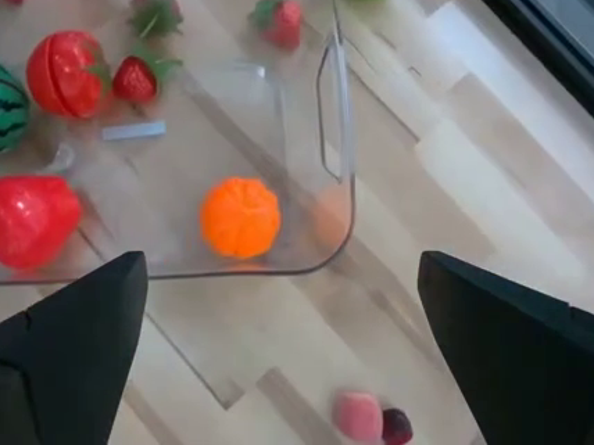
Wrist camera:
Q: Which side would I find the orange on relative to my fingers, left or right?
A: Easy: left.
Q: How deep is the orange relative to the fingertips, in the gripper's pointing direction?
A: Around 160 mm forward.
